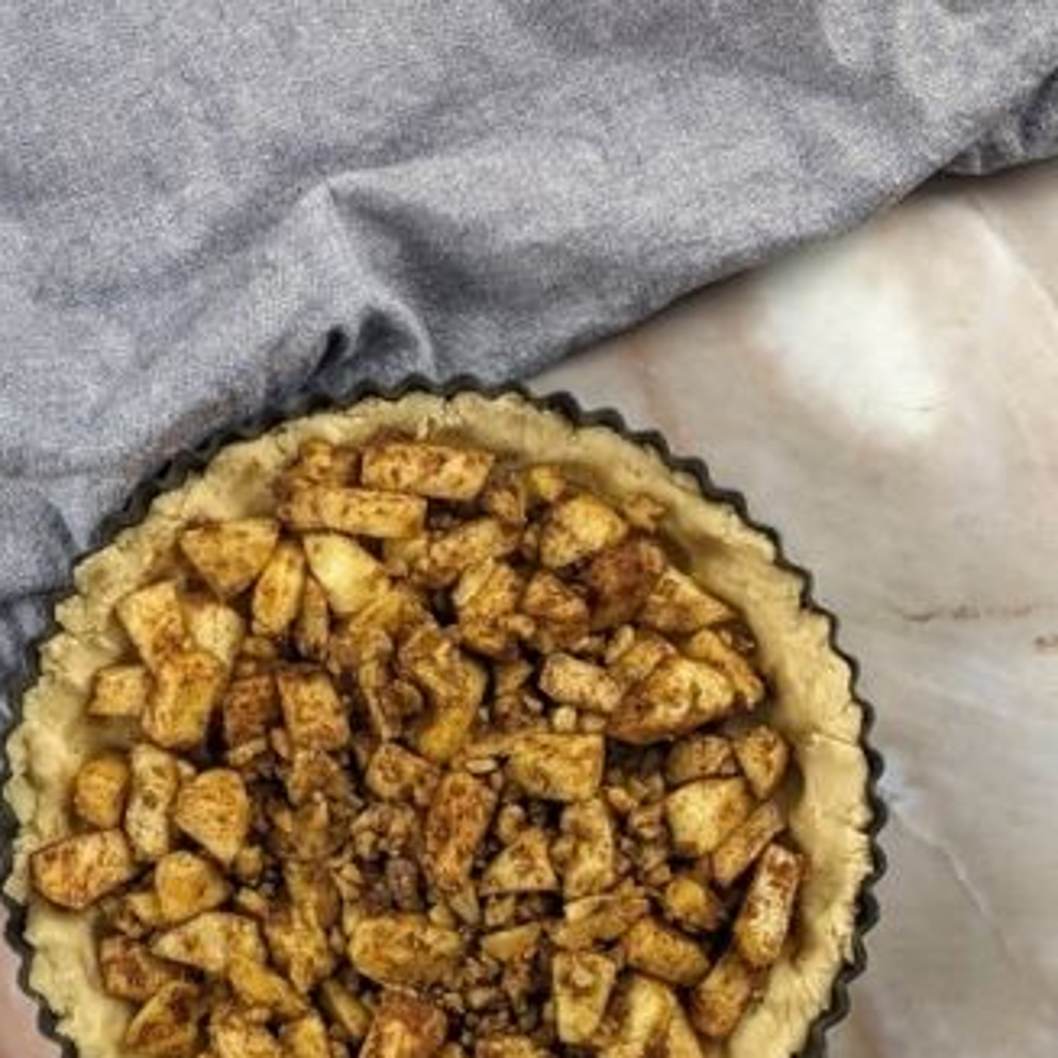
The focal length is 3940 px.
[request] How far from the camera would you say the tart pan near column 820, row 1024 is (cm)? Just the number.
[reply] 109.3
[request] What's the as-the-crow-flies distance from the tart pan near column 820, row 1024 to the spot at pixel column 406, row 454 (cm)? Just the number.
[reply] 19.6
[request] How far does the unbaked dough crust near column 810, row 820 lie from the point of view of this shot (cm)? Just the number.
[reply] 109.7
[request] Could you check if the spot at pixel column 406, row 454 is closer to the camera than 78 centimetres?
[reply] no
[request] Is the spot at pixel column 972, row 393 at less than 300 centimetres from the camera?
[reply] yes
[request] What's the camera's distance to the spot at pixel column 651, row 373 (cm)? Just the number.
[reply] 119.2
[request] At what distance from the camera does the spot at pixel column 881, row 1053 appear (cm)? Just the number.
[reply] 118.1
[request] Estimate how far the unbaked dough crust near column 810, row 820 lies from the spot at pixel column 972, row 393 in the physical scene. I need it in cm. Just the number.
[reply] 16.8
